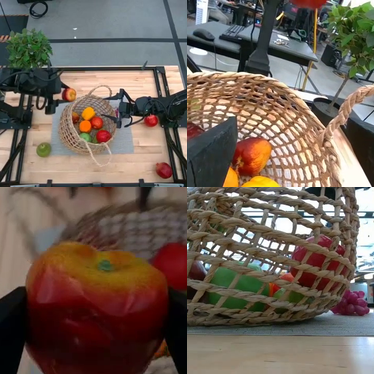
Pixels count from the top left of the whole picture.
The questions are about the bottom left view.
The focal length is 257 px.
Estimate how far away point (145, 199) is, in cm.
28.9
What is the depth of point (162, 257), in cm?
42.5
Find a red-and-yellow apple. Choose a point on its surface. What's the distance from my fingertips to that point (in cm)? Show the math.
Where the fingertips would meet: at (98, 301), depth ≈ 11.0 cm
Red-and-yellow apple: at (95, 313), depth ≈ 8.2 cm
Ahead = object depth − fingertip depth = 8.2 − 11.0 = -2.8 cm
Right of the fingertips ≈ -0.3 cm
Down from the fingertips ≈ -0.1 cm
Total distance = √(ahead² + right² + down²) = √((-2.8)² + (-0.3)² + (-0.1)²) = 2.8 cm
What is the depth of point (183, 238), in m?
0.430
